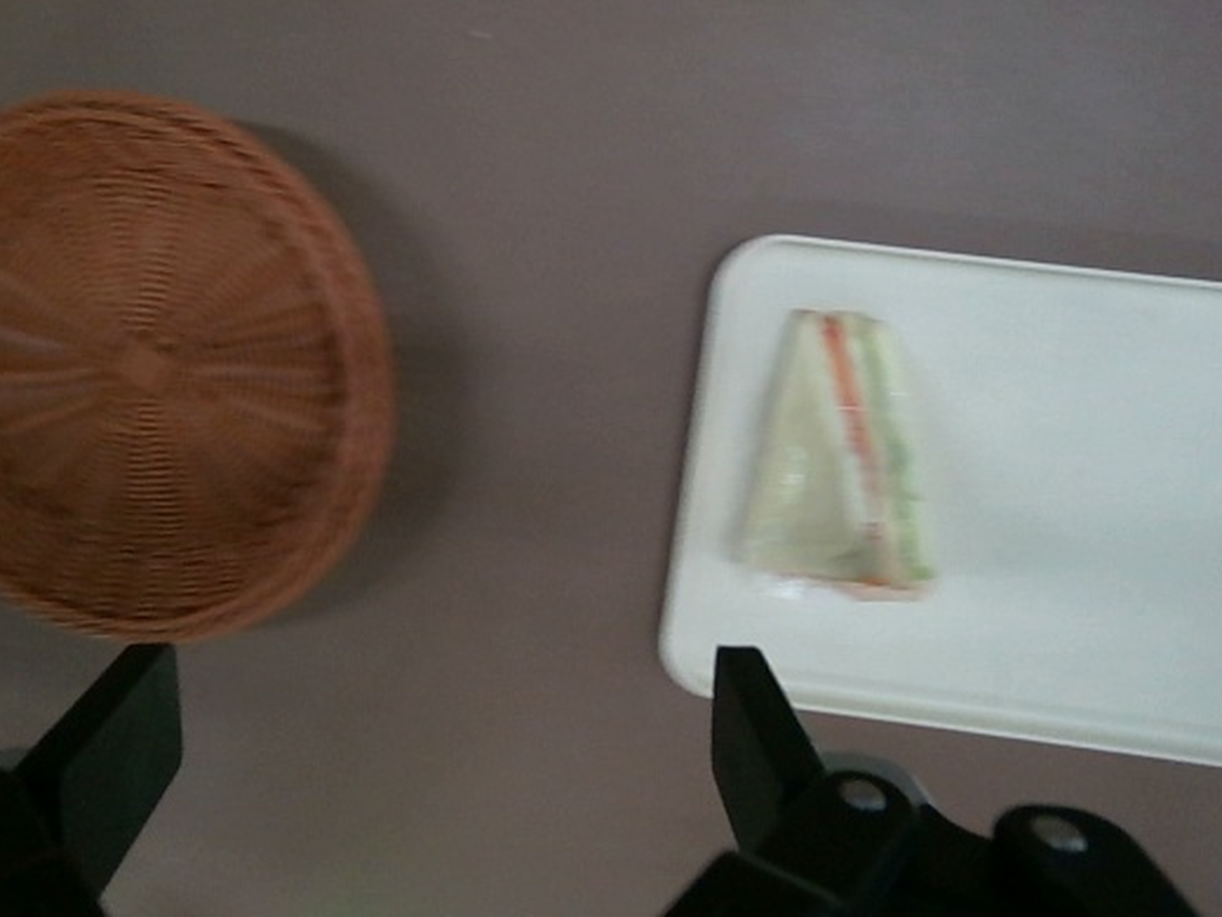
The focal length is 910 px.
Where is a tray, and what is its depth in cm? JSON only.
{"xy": [1100, 520], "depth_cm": 48.7}
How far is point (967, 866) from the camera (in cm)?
9.9
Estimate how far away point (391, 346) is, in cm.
50.5
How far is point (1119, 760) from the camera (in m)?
0.510
